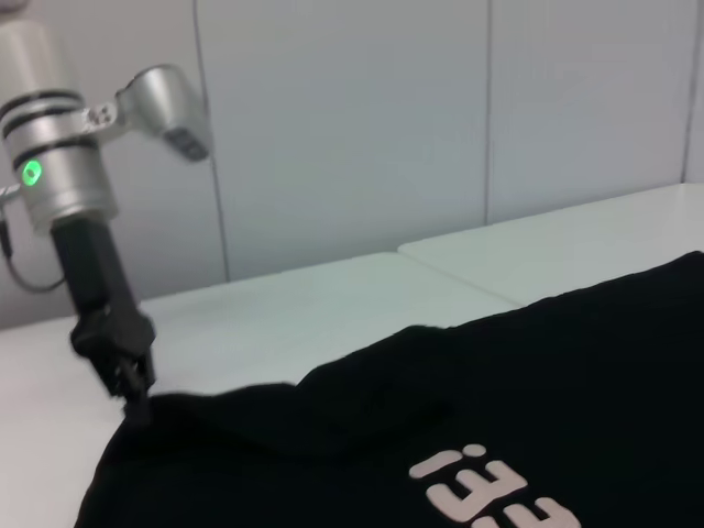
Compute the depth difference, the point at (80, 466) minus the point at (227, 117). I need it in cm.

-36.7 cm

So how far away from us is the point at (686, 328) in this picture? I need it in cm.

59.5 cm

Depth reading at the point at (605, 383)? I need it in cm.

51.0 cm

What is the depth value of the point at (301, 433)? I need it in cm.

46.2 cm

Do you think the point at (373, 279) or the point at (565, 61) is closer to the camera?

the point at (373, 279)

